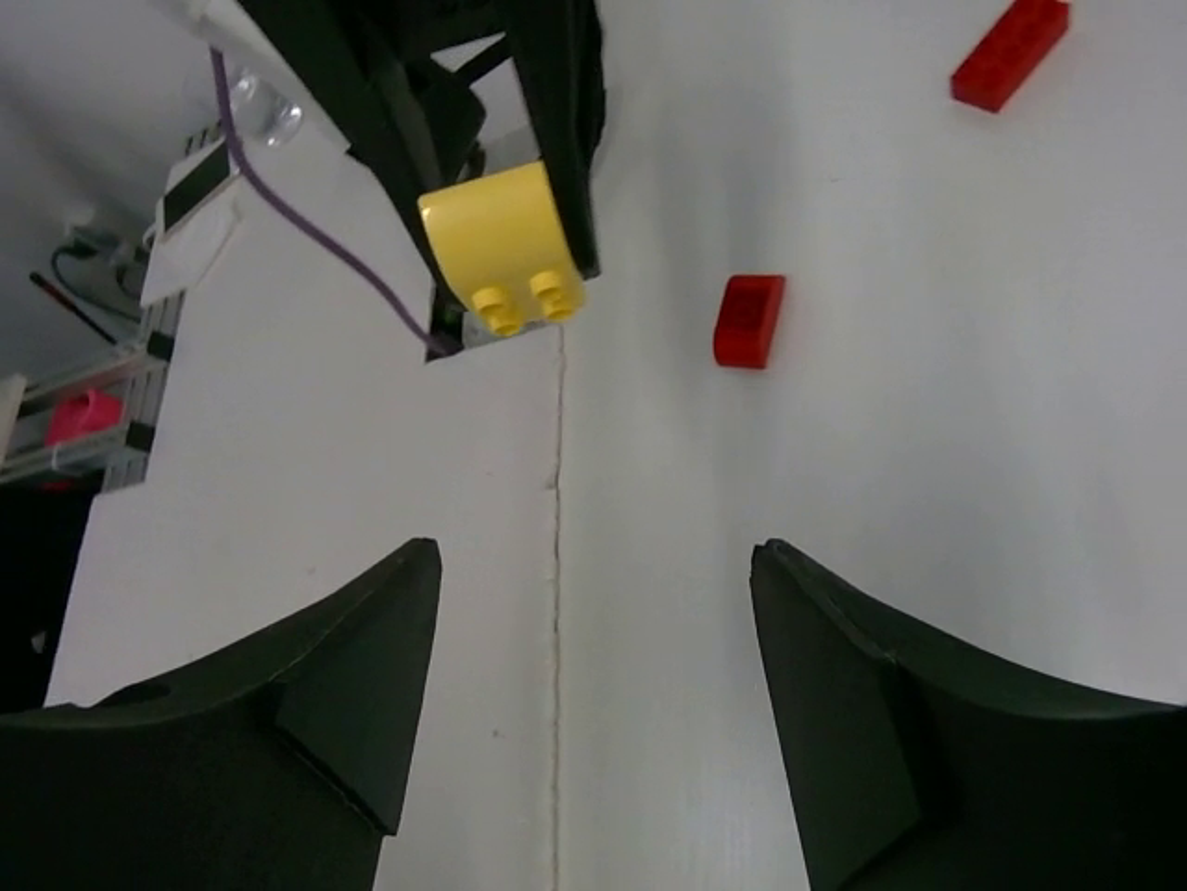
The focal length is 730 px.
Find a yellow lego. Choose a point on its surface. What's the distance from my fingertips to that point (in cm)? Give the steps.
Where the fingertips would meet: pixel (593, 561), depth ≈ 14.9 cm
Yellow lego: pixel (496, 236), depth ≈ 17.9 cm
Forward = object depth - fingertip depth = 17.9 - 14.9 = 3.0 cm
Right of the fingertips ≈ -2.4 cm
Down from the fingertips ≈ -7.5 cm
Total distance = √(forward² + right² + down²) = √(3.0² + (-2.4)² + (-7.5)²) = 8.4 cm
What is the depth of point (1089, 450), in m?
0.356
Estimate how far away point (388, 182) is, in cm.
18.3
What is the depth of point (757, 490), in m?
0.434
